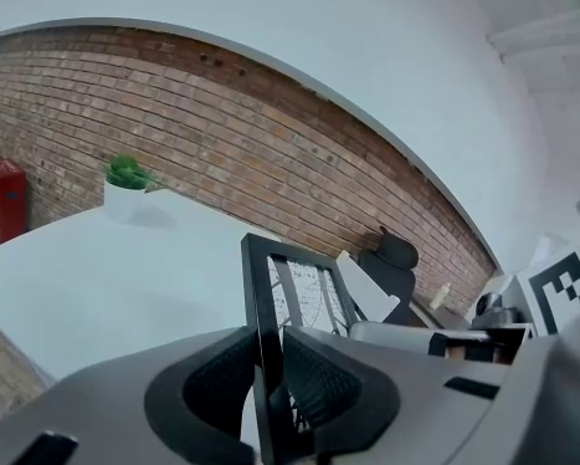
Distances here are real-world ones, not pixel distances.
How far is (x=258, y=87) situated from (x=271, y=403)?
0.96m

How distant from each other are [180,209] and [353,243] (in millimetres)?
880

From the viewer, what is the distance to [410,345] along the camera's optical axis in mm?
104

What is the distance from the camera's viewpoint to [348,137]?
2.772 ft

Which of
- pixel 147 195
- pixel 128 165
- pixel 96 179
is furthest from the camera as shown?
pixel 96 179

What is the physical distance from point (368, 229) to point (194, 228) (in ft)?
2.90

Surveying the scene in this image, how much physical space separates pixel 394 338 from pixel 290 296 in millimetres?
80

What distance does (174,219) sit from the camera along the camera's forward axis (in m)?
0.54

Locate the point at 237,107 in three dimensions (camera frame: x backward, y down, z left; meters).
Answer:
(-0.708, -0.549, 0.215)

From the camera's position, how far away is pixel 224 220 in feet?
2.48

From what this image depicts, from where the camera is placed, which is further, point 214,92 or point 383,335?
point 214,92

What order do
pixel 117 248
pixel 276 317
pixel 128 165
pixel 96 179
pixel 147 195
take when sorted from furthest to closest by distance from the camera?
pixel 96 179 > pixel 147 195 > pixel 128 165 > pixel 117 248 > pixel 276 317

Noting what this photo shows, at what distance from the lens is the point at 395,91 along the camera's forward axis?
2.239ft

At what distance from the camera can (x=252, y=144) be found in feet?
2.54

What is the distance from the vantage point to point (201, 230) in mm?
566

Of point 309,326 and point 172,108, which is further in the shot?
point 172,108

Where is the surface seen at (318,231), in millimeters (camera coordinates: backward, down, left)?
(-975, -3, -149)

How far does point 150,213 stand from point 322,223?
0.76 meters

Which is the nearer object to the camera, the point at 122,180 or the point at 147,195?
the point at 122,180

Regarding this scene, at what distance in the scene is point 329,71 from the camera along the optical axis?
2.012 feet

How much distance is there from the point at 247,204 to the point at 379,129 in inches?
27.71

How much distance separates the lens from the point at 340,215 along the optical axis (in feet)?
3.19

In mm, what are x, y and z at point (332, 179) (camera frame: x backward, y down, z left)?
(-899, -257, -209)
